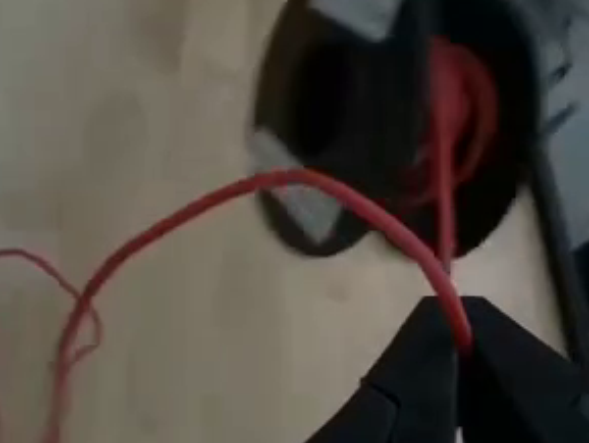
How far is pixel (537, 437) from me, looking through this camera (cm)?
6.0 centimeters, roughly.
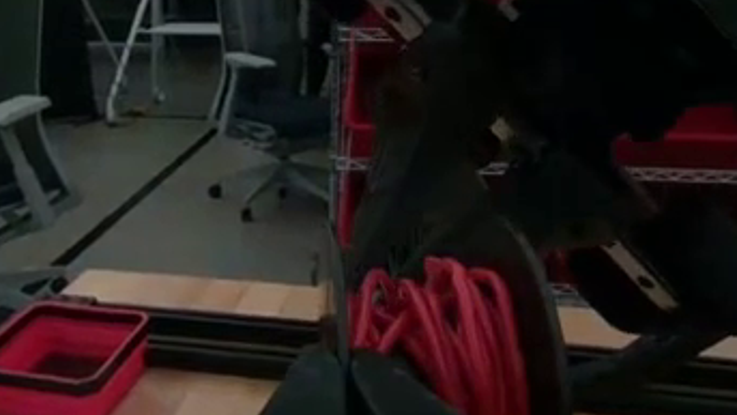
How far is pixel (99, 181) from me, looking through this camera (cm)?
340.6 centimeters, roughly.
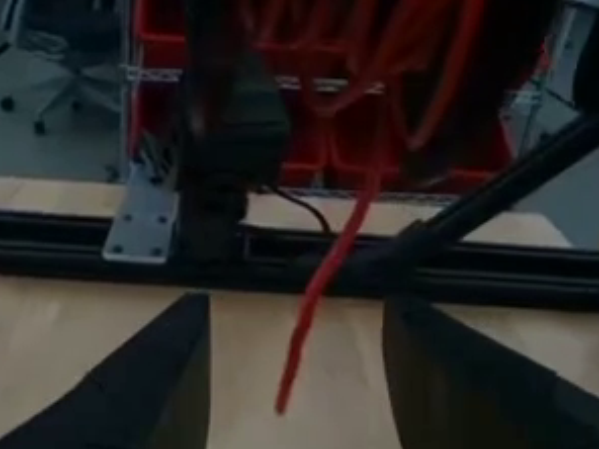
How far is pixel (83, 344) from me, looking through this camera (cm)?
43.3 centimeters, roughly.
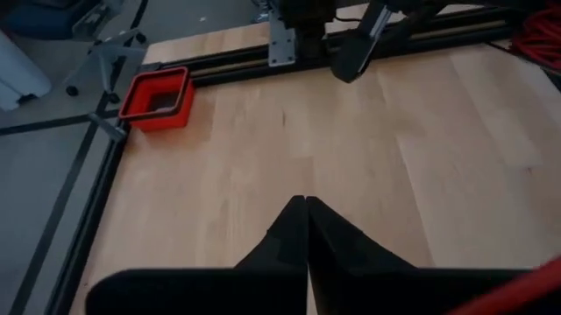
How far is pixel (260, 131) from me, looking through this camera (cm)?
47.9 centimeters, roughly.
